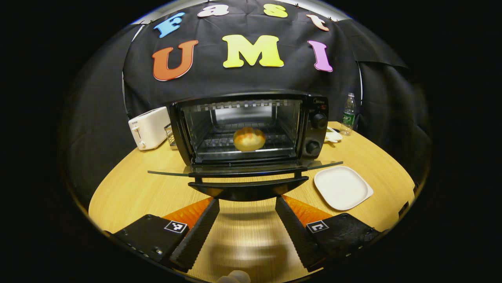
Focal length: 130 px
Q: As the image shows it, is the bun left or right of the white toaster?
Options: right | left
A: right
Q: in the frame, does the bun sit left or right of the bottle?
Options: right | left
A: left
Q: With the gripper camera view in mind, would the bun be wider than 10 cm?
Options: Yes | No
A: No
